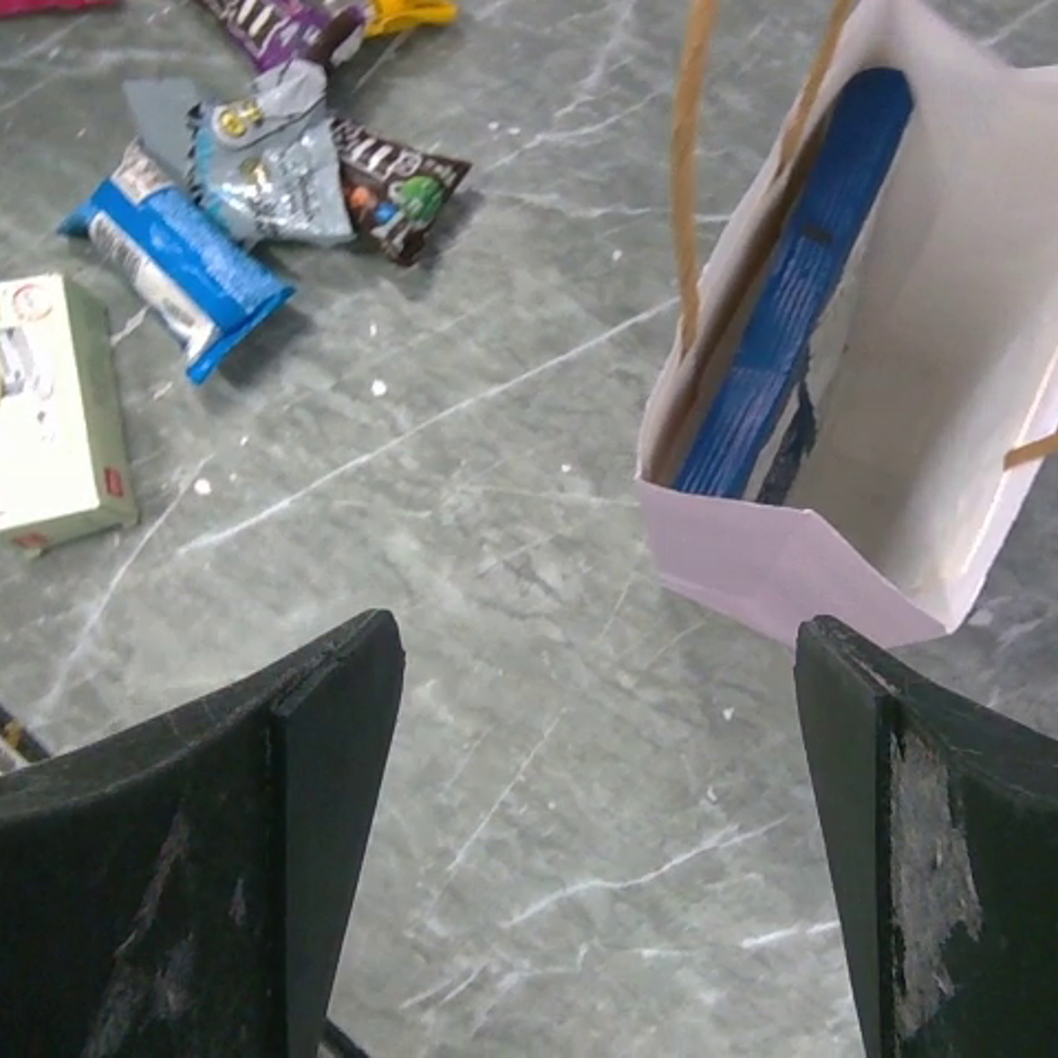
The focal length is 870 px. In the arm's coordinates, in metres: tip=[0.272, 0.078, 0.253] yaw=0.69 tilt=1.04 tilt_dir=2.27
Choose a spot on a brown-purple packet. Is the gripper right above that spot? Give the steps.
Brown-purple packet: at (397, 186)
Spot straight below the gripper: (638, 645)
Error right in the image ≈ -0.112 m
Error up in the image ≈ 0.210 m
Image right, in the arm's axes = (cos(yaw), sin(yaw)) = (cos(0.69), sin(0.69)) = (0.771, 0.637)
Image up, in the arm's axes = (-sin(yaw), cos(yaw)) = (-0.637, 0.771)
Move = error right * image right + error up * image up = -0.112 * (0.771, 0.637) + 0.210 * (-0.637, 0.771) = (-0.220, 0.091) m
Goal = tip + move = (0.272, 0.078) + (-0.220, 0.091) = (0.052, 0.169) m
Distance to move = sqrt((-0.220)^2 + 0.091^2) = 0.238 m
Lined up (within 0.02 m)? 0.238 >= 0.02, so no
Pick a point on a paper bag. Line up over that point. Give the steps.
Paper bag: at (1019, 164)
Spot straight below the gripper: (638, 645)
Error right in the image ≈ 0.110 m
Error up in the image ≈ 0.132 m
Image right, in the arm's axes = (cos(yaw), sin(yaw)) = (cos(0.69), sin(0.69)) = (0.771, 0.637)
Image up, in the arm's axes = (-sin(yaw), cos(yaw)) = (-0.637, 0.771)
Move = error right * image right + error up * image up = 0.110 * (0.771, 0.637) + 0.132 * (-0.637, 0.771) = (0.001, 0.172) m
Goal = tip + move = (0.272, 0.078) + (0.001, 0.172) = (0.273, 0.250) m
Distance to move = sqrt(0.001^2 + 0.172^2) = 0.172 m
Lined up to begin with (within 0.02 m)? 0.172 >= 0.02, so no
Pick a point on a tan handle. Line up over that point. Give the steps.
Tan handle: at (799, 131)
Spot straight below the gripper: (638, 645)
Error right in the image ≈ 0.043 m
Error up in the image ≈ 0.126 m
Image right, in the arm's axes = (cos(yaw), sin(yaw)) = (cos(0.69), sin(0.69)) = (0.771, 0.637)
Image up, in the arm's axes = (-sin(yaw), cos(yaw)) = (-0.637, 0.771)
Move = error right * image right + error up * image up = 0.043 * (0.771, 0.637) + 0.126 * (-0.637, 0.771) = (-0.047, 0.125) m
Goal = tip + move = (0.272, 0.078) + (-0.047, 0.125) = (0.225, 0.203) m
Distance to move = sqrt((-0.047)^2 + 0.125^2) = 0.134 m
Lined up to begin with (within 0.02 m)? 0.134 >= 0.02, so no
